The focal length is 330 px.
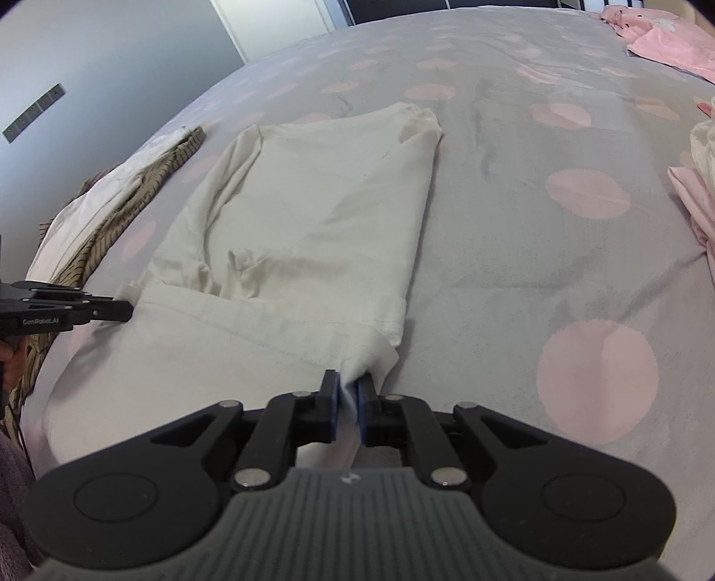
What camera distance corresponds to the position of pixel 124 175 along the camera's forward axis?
0.552m

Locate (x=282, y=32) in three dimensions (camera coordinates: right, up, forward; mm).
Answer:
(-523, 2029, 1894)

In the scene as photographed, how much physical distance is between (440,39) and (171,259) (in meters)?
0.727

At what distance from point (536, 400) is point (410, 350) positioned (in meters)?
0.073

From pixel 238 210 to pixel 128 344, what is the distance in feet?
0.578

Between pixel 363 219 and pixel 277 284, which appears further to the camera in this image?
pixel 363 219

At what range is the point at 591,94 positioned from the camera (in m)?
0.282

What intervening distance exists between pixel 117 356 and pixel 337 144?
307 mm

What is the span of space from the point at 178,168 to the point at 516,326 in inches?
22.57

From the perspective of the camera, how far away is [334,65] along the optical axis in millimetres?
618

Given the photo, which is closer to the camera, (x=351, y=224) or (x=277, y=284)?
(x=277, y=284)

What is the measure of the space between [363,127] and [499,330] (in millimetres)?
296

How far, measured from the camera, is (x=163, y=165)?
51.7 centimetres

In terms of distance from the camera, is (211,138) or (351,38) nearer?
(211,138)

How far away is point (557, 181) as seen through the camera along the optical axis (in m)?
0.214

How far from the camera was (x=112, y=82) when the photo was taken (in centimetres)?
126.1

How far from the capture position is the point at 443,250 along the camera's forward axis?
210 mm

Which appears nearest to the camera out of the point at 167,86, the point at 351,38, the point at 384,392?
the point at 384,392

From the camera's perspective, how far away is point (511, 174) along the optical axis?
234 millimetres

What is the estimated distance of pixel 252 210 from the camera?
318 millimetres

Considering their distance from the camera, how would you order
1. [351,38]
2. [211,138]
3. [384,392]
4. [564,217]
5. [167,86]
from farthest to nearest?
[167,86] → [351,38] → [211,138] → [564,217] → [384,392]

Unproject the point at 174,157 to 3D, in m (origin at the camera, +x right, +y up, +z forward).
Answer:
(-0.314, 0.255, 0.496)

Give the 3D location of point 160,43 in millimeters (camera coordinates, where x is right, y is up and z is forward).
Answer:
(-1265, 1709, 1440)
